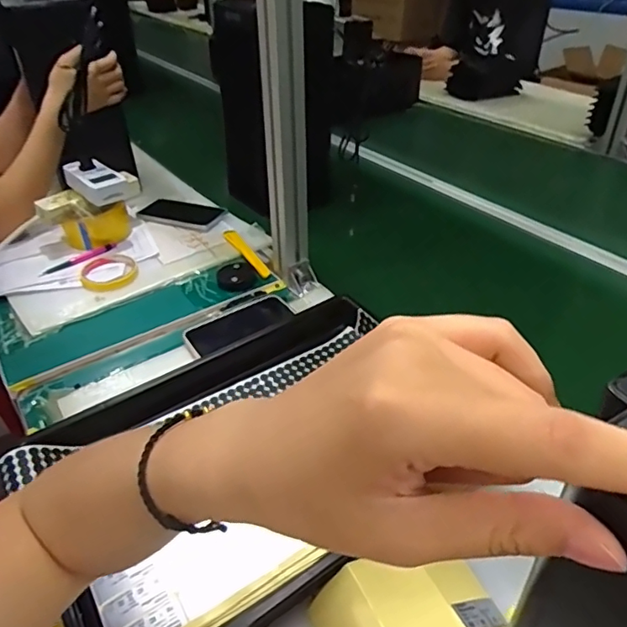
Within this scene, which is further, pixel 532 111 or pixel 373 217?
pixel 532 111

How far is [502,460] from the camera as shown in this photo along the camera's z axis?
0.132m

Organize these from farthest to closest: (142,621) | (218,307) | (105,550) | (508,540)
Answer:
1. (218,307)
2. (142,621)
3. (105,550)
4. (508,540)

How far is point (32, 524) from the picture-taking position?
31.2cm

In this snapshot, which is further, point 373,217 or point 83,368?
point 373,217

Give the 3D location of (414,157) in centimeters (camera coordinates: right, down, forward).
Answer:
(30.1, -46.4, 160.1)

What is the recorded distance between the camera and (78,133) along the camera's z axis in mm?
915

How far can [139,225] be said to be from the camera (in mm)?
992

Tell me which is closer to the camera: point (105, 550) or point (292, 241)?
point (105, 550)

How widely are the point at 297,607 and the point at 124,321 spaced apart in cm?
46.8

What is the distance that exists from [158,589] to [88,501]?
0.168m

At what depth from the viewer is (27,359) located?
70.9 cm

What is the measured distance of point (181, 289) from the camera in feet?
2.731

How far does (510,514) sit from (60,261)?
35.11 inches

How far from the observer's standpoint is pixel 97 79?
0.961 meters

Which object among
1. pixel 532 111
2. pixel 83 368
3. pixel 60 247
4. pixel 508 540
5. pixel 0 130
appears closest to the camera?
pixel 508 540

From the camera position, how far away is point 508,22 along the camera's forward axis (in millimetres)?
1919

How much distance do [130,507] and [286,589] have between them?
0.564 feet

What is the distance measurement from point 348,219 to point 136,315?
447 mm

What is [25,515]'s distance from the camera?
12.33 inches

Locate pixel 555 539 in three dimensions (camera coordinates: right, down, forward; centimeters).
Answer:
(6.1, 5.7, 14.0)

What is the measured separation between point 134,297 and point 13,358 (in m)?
0.186

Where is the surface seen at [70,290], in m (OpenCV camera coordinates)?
(-0.370, -0.035, 0.813)
